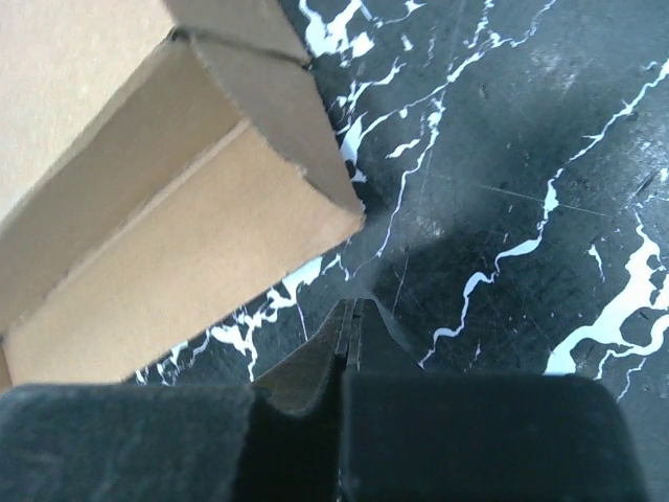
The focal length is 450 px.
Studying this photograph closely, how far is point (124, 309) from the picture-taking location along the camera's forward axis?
227 mm

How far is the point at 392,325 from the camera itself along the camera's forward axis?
16.6 centimetres

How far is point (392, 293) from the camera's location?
163 millimetres

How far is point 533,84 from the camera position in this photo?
12.6 centimetres

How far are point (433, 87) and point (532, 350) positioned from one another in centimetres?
9.1

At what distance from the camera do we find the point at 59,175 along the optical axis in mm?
140

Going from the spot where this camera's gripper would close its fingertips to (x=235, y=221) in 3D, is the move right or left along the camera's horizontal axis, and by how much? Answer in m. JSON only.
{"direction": "left", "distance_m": 0.045}

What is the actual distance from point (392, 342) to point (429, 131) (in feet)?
0.245

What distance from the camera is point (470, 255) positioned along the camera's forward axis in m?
0.147

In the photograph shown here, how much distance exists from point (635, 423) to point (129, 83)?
0.176m

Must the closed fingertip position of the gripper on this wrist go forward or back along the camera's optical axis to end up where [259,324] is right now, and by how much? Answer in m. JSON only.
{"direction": "forward", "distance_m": 0.046}

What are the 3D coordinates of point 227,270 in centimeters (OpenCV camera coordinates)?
(-4.4, 0.8, 19.2)

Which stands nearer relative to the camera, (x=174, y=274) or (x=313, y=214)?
(x=313, y=214)

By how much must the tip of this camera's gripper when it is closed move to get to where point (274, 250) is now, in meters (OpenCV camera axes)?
(-0.030, -0.019, 0.030)

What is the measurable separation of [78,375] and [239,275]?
0.136 meters

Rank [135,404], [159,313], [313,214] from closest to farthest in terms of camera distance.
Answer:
[135,404] < [313,214] < [159,313]

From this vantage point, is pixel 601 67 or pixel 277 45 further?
pixel 277 45

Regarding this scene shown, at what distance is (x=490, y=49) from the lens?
0.129 metres

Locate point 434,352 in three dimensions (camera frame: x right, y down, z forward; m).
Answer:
(0.036, 0.037, 0.161)

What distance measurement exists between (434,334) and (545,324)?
3.8cm

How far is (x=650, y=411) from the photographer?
0.132 metres

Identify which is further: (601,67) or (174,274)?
(174,274)

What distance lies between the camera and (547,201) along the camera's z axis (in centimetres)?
13.2

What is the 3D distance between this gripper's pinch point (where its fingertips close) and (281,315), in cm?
4.9

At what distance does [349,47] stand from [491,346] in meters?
0.111

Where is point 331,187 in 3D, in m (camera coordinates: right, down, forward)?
(0.000, -0.019, 0.141)

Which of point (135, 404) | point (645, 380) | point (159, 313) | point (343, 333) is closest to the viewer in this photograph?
point (135, 404)
